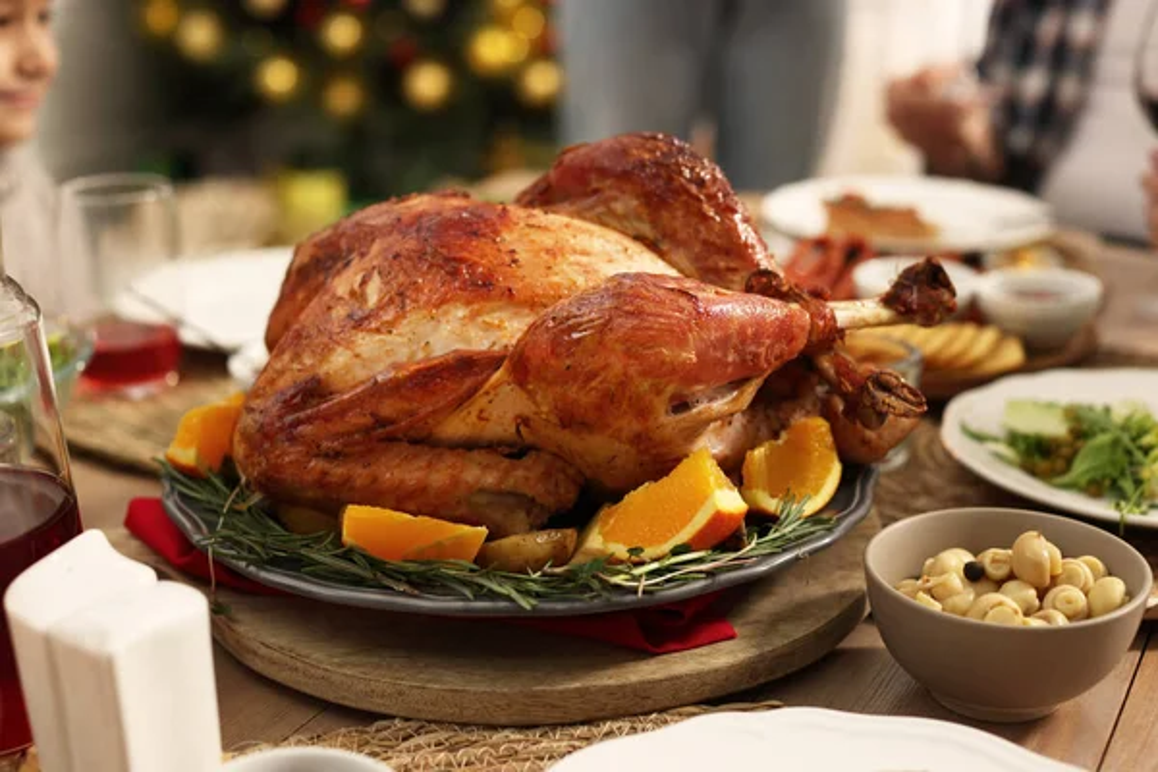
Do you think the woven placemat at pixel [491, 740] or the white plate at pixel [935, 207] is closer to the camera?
woven placemat

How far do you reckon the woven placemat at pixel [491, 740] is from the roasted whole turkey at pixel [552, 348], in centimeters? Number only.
19.6

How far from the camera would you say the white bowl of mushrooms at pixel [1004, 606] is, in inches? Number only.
37.3

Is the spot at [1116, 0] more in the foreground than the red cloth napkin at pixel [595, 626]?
No

